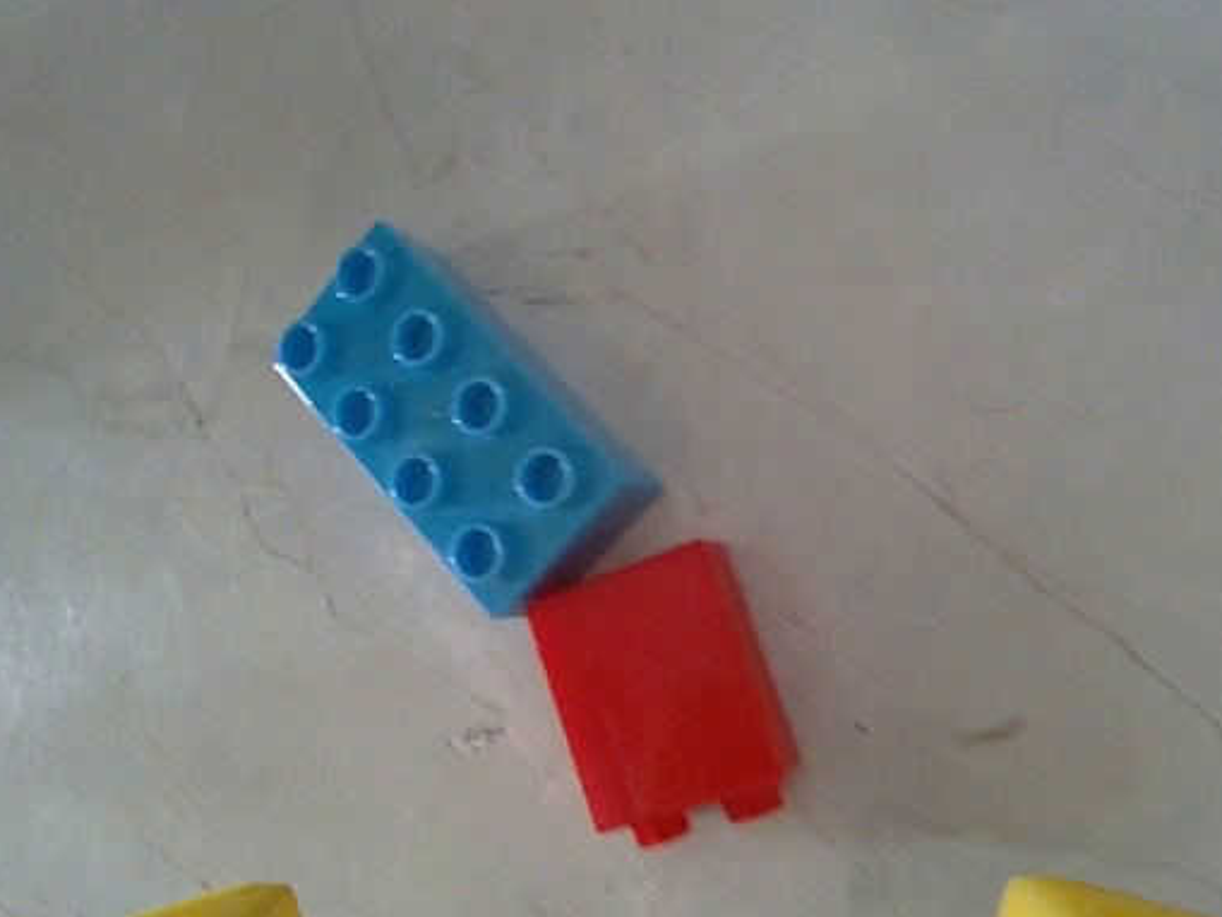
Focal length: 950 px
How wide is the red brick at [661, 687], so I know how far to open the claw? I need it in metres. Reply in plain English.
For the red brick at [661, 687], the width is 0.033 metres.
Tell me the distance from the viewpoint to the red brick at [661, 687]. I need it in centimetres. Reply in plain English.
The distance from the camera to the red brick at [661, 687] is 14.3 centimetres.
